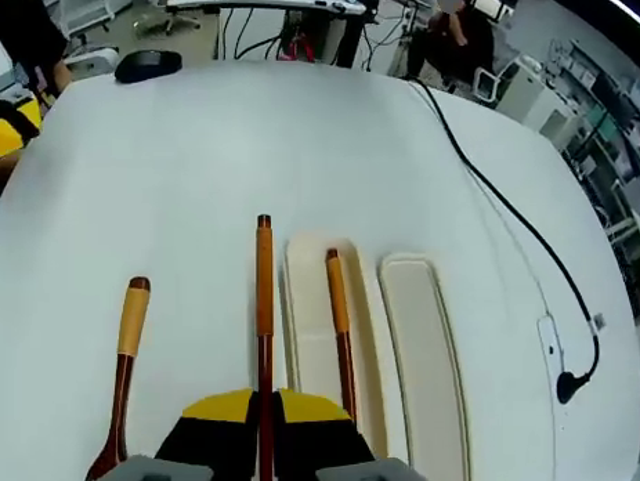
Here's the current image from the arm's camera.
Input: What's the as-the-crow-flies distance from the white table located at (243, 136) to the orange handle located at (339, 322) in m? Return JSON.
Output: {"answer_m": 0.201}
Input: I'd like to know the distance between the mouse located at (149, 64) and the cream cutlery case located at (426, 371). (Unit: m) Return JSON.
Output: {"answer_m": 0.464}
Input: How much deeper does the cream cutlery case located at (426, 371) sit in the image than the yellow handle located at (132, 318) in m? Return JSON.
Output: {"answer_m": 0.043}
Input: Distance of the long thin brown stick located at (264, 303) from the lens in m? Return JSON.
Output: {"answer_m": 0.138}
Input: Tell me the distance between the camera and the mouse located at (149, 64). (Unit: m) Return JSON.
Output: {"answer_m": 0.293}
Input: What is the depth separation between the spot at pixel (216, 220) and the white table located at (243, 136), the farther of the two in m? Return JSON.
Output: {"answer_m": 0.061}
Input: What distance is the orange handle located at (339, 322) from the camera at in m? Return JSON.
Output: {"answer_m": 0.188}
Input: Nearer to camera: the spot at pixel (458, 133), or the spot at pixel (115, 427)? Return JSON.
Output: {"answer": "spot at pixel (115, 427)"}
